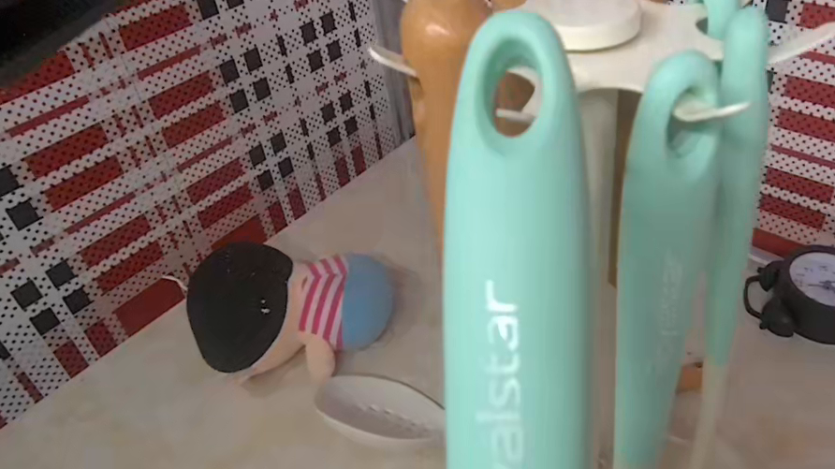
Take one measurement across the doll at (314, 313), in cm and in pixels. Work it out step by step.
Real size ≈ 17.3 cm
Edge pixels: (188, 310), (390, 315)
Size in pixels = √((390 − 188)² + (315 − 310)²) = 202 px
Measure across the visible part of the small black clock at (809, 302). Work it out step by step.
Real size ≈ 8.8 cm
Edge pixels: (804, 336), (819, 246)
Size in pixels = √((819 − 804)² + (336 − 246)²) = 91 px
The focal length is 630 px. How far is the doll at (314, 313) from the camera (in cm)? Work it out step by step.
Distance = focal length × real size / size in pixels = 630 × 17.3 / 202 = 54.0 cm
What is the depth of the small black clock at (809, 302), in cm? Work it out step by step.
Distance = focal length × real size / size in pixels = 630 × 8.8 / 91 = 60.9 cm
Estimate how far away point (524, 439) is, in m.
0.078
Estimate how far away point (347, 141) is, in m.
0.871
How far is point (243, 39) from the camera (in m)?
0.692
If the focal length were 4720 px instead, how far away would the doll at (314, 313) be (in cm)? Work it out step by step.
Distance = focal length × real size / size in pixels = 4720 × 17.3 / 202 = 404.2 cm
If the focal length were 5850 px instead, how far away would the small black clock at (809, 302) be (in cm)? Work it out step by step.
Distance = focal length × real size / size in pixels = 5850 × 8.8 / 91 = 565.7 cm
